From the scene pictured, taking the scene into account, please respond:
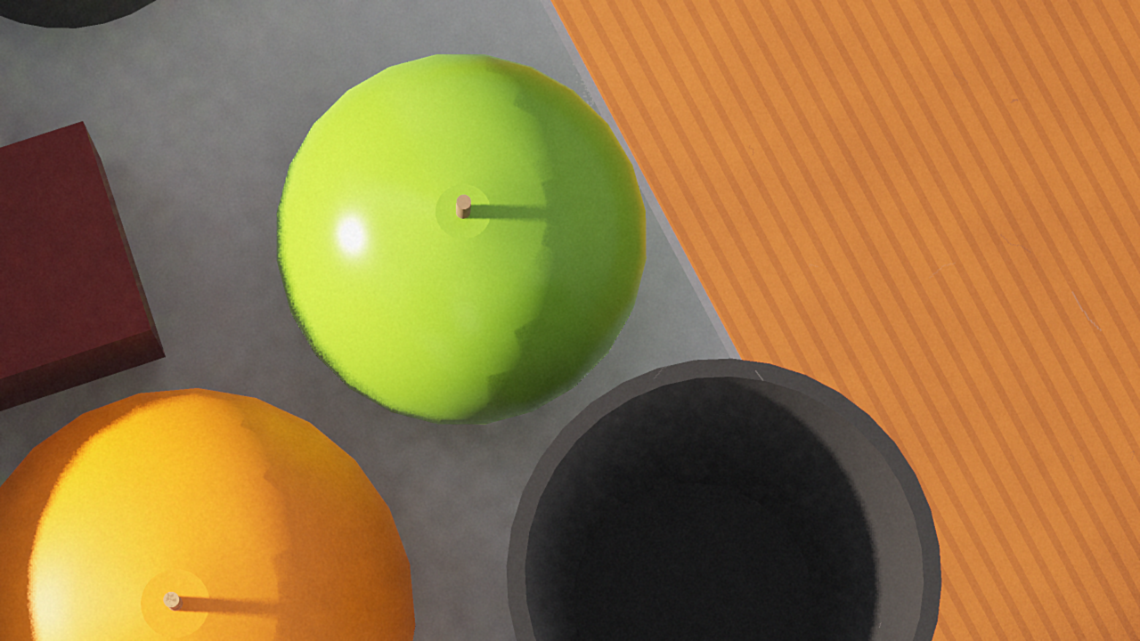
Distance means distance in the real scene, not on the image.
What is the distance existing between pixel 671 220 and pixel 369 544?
938 millimetres

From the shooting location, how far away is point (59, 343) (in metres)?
0.67

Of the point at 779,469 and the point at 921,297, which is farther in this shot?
the point at 921,297

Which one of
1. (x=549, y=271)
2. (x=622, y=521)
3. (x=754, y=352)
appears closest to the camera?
(x=549, y=271)

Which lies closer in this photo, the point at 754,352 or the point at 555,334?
the point at 555,334

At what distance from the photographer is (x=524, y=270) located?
2.161 ft

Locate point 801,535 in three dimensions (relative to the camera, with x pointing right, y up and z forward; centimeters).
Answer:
(4.2, -3.9, 70.3)

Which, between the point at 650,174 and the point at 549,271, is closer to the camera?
the point at 549,271

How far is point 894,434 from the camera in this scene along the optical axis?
5.173 feet

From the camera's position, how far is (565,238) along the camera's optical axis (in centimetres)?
66.2

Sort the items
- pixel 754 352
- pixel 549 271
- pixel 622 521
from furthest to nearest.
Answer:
pixel 754 352 > pixel 622 521 > pixel 549 271

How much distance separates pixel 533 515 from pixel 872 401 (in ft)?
3.13

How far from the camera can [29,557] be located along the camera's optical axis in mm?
643

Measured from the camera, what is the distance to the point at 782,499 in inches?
27.47

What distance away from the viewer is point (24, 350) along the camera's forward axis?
0.67m

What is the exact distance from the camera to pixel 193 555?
637mm

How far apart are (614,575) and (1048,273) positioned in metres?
0.90

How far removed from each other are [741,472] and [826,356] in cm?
88.7

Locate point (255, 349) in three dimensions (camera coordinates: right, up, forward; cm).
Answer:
(-5.8, -0.5, 71.4)

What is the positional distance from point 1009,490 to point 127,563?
0.97m

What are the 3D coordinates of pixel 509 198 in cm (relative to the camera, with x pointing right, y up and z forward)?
(-1.0, 2.1, 65.9)

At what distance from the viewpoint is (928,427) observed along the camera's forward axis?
1577 mm

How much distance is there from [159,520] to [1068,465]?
3.206 ft
